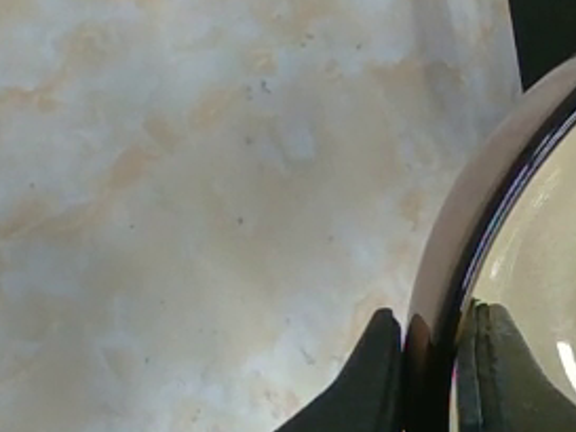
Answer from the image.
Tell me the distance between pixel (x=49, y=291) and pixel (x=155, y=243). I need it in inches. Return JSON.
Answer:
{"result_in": 1.3}
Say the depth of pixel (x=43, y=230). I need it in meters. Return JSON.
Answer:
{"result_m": 0.250}
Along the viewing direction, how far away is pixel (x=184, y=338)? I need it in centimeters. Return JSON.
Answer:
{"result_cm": 27.1}
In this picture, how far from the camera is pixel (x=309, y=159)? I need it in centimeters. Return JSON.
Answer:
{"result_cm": 30.7}
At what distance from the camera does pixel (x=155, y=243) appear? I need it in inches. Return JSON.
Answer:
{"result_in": 10.6}
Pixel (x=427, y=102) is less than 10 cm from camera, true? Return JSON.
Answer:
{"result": false}
